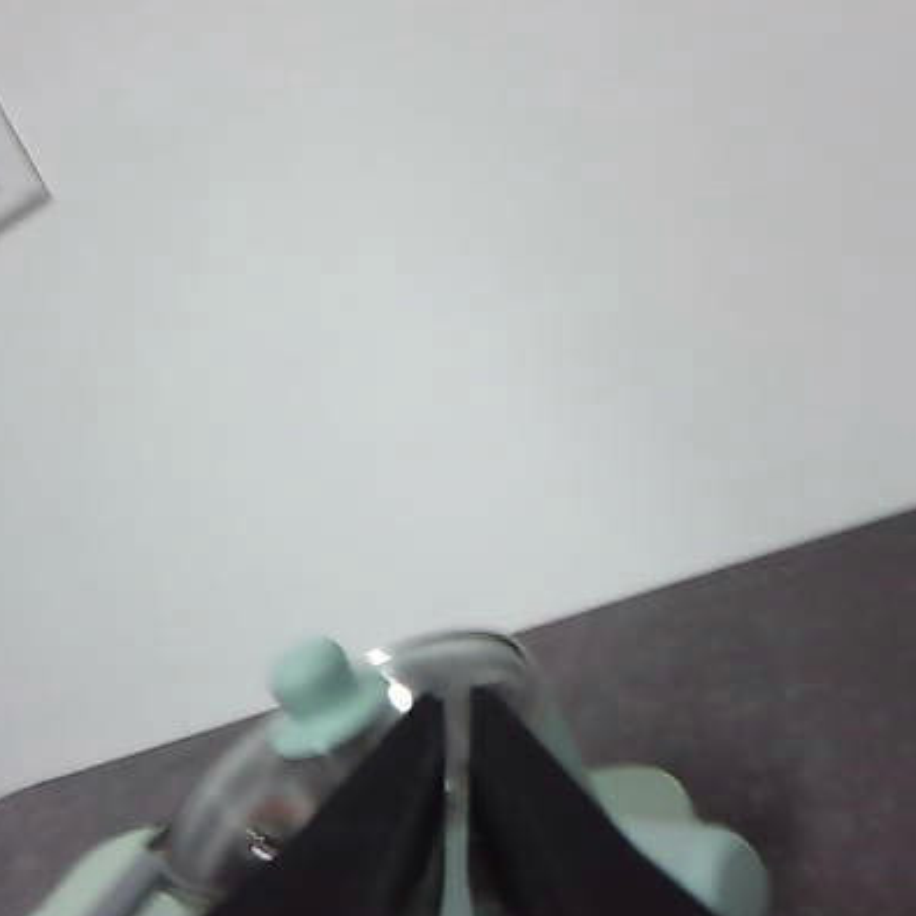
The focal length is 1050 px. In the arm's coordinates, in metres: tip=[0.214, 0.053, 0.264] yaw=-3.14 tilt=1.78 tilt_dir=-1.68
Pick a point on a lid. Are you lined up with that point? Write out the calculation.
Lid: at (312, 740)
Spot straight below the gripper: below the picture
Gap right in the picture ≈ -0.091 m
Gap up in the picture ≈ 0.249 m
Picture right, in the arm's axes = (cos(yaw), sin(yaw)) = (cos(-3.14), sin(-3.14)) = (-1.000, -0.002)
Picture up, in the arm's axes = (-sin(yaw), cos(yaw)) = (0.002, -1.000)
Move = gap right × picture right + gap up × picture up = -0.091 × (-1.000, -0.002) + 0.249 × (0.002, -1.000) = (0.091, -0.249) m
Goal = tip + move = (0.214, 0.053) + (0.091, -0.249) = (0.305, -0.196) m
Length of the move = √(0.091² + (-0.249)²) = 0.265 m
Lined up (within 0.02 m)? 0.265 ≥ 0.02, so no
